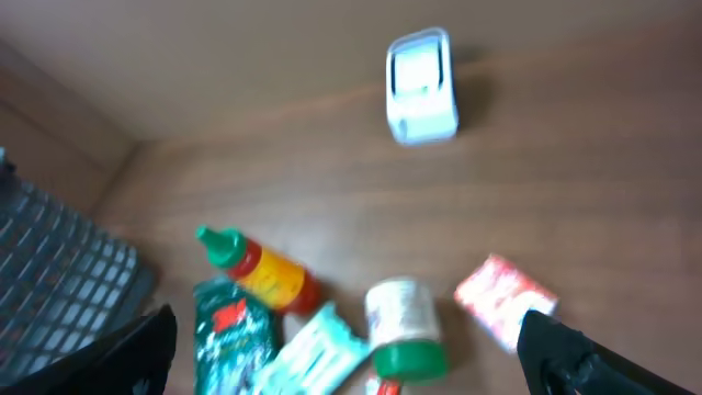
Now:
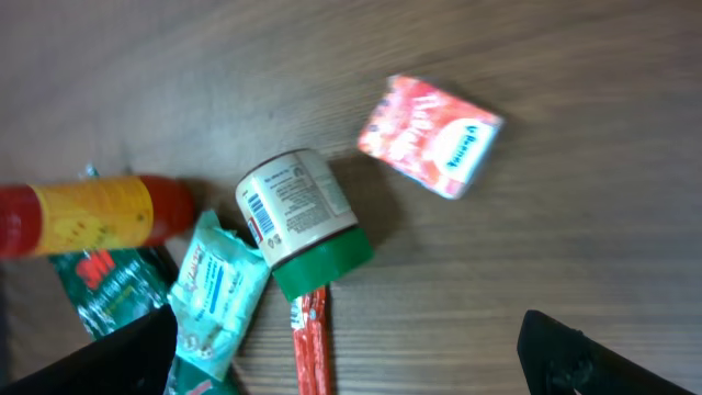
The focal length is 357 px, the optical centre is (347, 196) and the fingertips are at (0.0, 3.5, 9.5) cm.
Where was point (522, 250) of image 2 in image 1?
out of view
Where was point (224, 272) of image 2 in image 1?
[326, 351]
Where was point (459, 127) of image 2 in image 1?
[527, 298]
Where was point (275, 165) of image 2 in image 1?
[404, 283]
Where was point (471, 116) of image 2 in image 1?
[536, 292]
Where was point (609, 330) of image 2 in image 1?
out of view
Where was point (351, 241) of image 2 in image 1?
[434, 352]
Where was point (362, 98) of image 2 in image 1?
[464, 266]
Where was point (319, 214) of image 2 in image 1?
[421, 324]
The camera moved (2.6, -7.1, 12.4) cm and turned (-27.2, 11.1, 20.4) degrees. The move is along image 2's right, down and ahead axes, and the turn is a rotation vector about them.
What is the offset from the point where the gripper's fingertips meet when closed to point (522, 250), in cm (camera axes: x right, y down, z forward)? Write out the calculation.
Match in image 1: out of view, so can't triangulate
Depth by eye ≈ 22.5 cm
Right of the camera = (x - centre x) · depth / focal length = (522 - 347) · 22.5 / 357 = 11.0 cm
Down from the camera = (y - centre y) · depth / focal length = (250 - 196) · 22.5 / 357 = 3.4 cm
From the fingertips = (right, down, depth) - fingertips = (11.0, 3.4, 22.5) - (0.0, 3.5, 9.5) = (11.0, -0.1, 13.0) cm
Between the fingers? no
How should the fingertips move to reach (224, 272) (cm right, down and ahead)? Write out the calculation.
Match in image 1: (326, 351)
Lens distortion: small
Corrected for the turn = (326, 351) rotated by (27.2, -11.1, -20.4) degrees = (283, 186)
Parallax in y = 186 - 272 = -86 px
Pixels from centre = 186 - 196 = -10 px
Depth = (focal length · move down - pixels from centre · move ahead) / parallax = (357 · (-7.1) - (-10) · 12.4) / (-86) = (-2534.7 - (-124)) / (-86) = -2410.7 / (-86) = 28.0 cm
Right of the camera = (x - centre x) · depth / focal length = (224 - 347) · 28.0 / 357 = -9.6 cm
Down from the camera = (y - centre y) · depth / focal length = (272 - 196) · 28.0 / 357 = 6.0 cm
From the fingertips = (right, down, depth) - fingertips = (-9.6, 6.0, 28.0) - (0.0, 3.5, 9.5) = (-9.6, 2.5, 18.5) cm
Between the fingers? no
